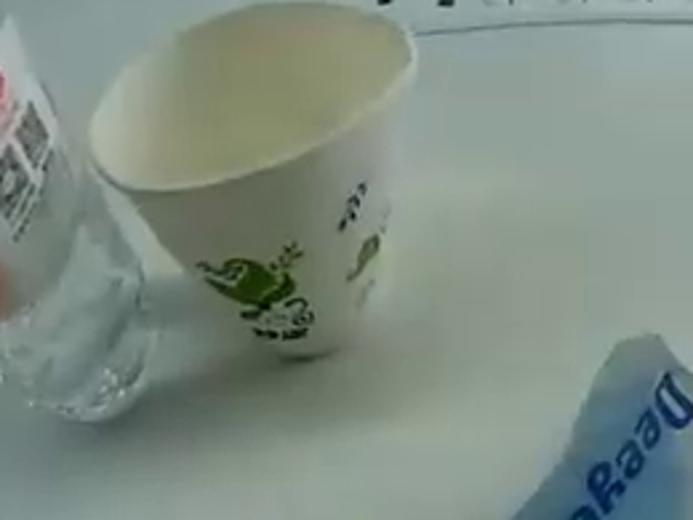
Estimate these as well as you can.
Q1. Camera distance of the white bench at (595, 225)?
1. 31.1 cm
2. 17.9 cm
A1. 2.

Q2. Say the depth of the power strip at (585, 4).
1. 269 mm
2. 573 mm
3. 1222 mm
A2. 1.

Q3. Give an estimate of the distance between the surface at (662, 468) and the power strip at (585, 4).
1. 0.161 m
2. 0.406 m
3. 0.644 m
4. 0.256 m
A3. 4.

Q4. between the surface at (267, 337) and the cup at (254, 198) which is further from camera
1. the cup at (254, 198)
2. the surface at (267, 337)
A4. 2.

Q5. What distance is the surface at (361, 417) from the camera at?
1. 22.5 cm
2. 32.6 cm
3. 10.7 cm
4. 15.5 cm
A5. 4.

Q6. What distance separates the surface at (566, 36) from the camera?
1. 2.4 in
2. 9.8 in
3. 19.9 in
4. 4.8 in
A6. 2.

